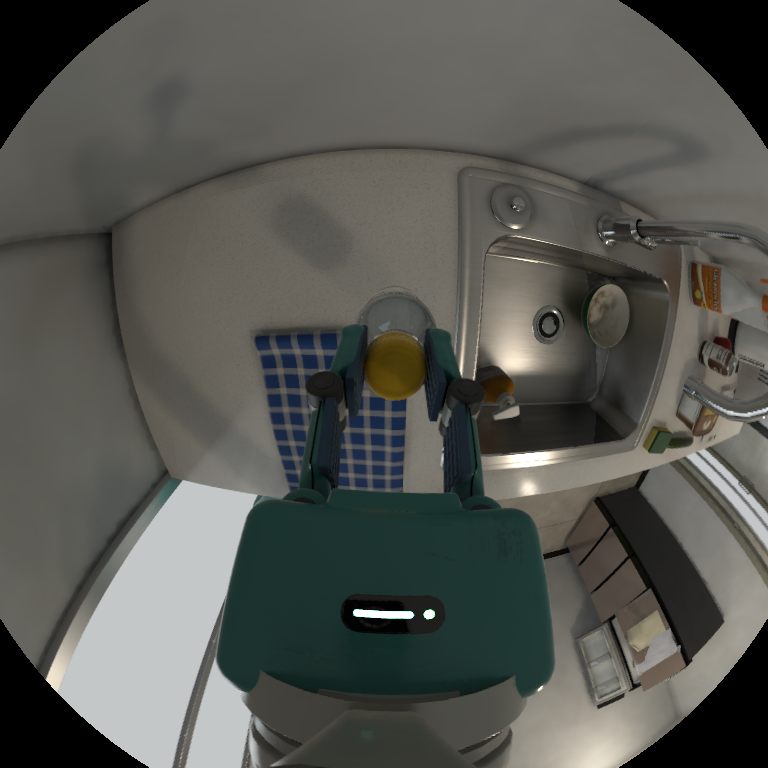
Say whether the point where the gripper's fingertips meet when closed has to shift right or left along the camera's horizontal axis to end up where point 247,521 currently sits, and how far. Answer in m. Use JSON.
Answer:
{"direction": "left", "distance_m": 0.037}

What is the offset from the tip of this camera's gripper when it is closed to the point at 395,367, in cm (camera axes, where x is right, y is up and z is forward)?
(0.0, -0.4, -1.0)

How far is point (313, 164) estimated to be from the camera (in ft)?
0.924

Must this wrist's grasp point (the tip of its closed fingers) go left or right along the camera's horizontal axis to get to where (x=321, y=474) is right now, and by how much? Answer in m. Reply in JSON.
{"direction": "left", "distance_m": 0.025}

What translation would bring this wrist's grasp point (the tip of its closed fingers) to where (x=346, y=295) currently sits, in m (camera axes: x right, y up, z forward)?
(-0.058, 0.111, 0.223)

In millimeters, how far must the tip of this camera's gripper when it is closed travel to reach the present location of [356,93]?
259

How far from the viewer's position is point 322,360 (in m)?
0.393

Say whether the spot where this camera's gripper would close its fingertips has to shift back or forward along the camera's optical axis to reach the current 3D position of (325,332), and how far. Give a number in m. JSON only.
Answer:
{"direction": "forward", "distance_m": 0.236}

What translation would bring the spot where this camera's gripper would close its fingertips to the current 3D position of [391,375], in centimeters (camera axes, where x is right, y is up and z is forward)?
(-0.2, -0.7, -0.8)

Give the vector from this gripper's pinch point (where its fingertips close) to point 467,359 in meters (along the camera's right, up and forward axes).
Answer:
(0.118, 0.025, 0.253)

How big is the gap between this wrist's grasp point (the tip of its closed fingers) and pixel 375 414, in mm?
298

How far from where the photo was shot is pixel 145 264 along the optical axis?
327mm

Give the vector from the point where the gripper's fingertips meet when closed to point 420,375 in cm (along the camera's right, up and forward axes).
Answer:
(1.1, -0.7, -0.9)

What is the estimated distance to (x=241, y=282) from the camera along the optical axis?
350 millimetres

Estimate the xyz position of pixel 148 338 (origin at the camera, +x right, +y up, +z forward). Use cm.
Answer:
(-46.0, 8.9, 38.4)

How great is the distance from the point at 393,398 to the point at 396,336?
30 millimetres

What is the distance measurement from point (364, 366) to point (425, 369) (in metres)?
0.029

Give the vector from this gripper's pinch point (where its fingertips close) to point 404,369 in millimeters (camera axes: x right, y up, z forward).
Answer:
(4, -5, -10)

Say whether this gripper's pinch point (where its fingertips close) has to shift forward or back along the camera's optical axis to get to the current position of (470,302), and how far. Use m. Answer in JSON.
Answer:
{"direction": "forward", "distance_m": 0.220}

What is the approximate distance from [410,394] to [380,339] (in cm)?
3.0
